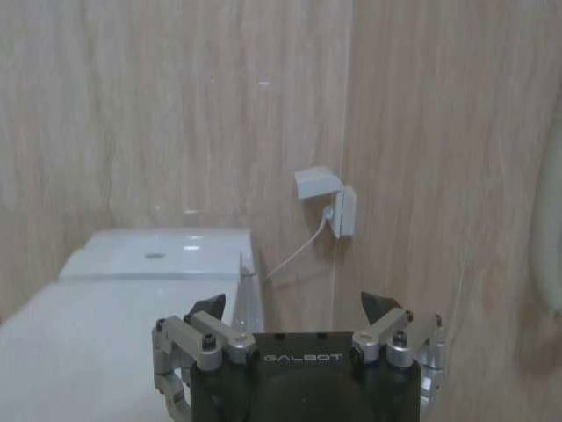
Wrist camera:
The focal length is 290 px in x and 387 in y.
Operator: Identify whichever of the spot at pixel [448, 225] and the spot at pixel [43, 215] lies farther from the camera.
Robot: spot at pixel [43, 215]
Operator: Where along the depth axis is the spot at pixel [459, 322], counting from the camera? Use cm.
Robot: 38.0
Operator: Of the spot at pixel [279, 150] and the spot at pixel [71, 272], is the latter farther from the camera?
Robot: no
